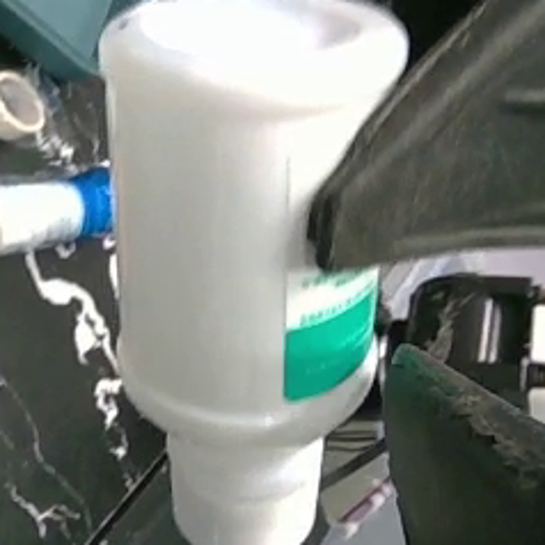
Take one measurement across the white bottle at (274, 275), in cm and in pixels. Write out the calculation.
Physical size ≈ 4.0 cm
Endpoints: (120, 275), (376, 275)
Apparent size = 376 - 120 = 256 px
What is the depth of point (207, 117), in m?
0.119
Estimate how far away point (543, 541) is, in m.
0.084
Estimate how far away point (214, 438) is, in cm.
14.2
